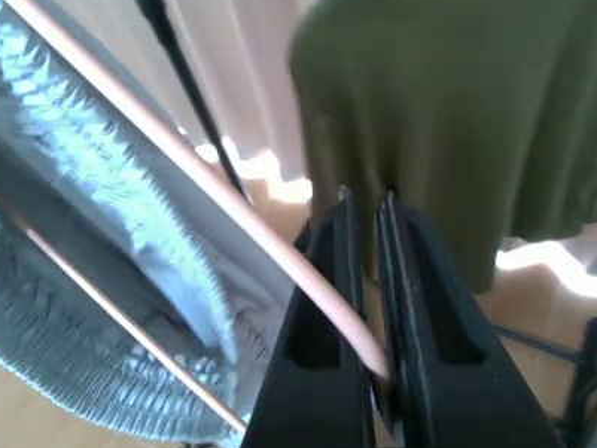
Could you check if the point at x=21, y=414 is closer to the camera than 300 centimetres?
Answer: yes
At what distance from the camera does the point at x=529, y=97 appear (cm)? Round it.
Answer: 43 centimetres
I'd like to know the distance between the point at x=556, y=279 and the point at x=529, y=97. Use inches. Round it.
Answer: 29 inches
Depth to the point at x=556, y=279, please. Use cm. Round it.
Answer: 103 centimetres
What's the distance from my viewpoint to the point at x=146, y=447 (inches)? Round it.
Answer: 44 inches
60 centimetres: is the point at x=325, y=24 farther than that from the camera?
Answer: no
